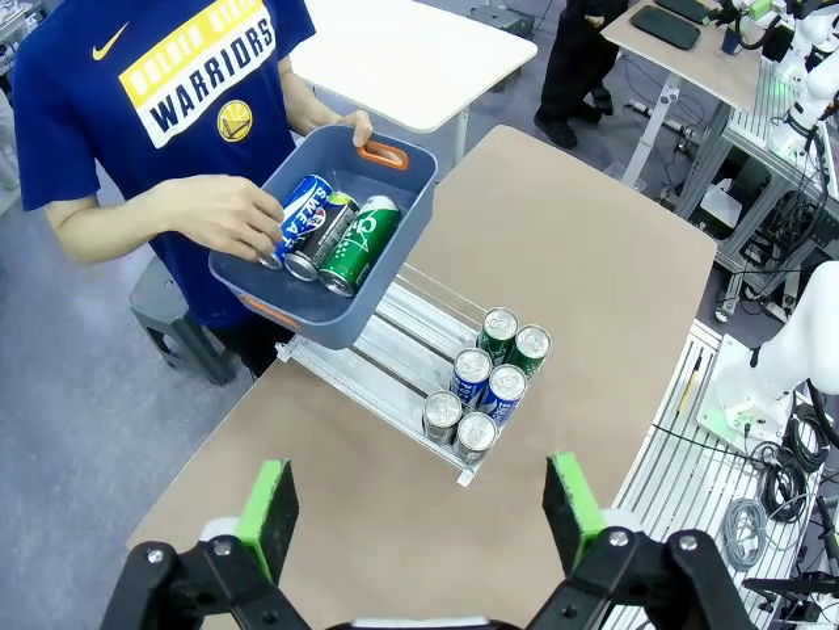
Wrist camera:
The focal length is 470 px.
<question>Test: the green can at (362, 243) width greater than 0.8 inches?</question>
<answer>yes</answer>
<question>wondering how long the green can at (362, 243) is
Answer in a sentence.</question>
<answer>The actual length of the green can at (362, 243) is close to 5.3 inches.</answer>
